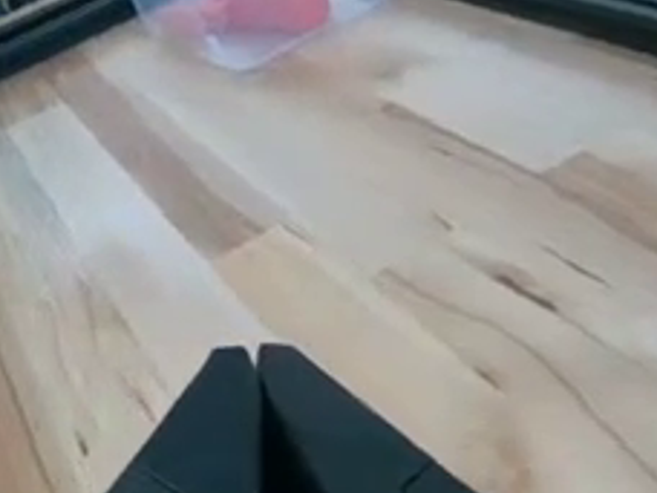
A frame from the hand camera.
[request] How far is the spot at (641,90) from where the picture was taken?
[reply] approximately 43.9 cm
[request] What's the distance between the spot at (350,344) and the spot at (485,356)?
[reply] approximately 4.8 cm
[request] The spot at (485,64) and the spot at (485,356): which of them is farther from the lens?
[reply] the spot at (485,64)
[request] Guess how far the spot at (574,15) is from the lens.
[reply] approximately 49.6 cm
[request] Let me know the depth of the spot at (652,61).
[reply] approximately 45.5 cm
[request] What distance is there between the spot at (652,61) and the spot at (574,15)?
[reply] approximately 5.7 cm
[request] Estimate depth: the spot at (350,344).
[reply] approximately 34.4 cm
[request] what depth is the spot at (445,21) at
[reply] approximately 55.4 cm
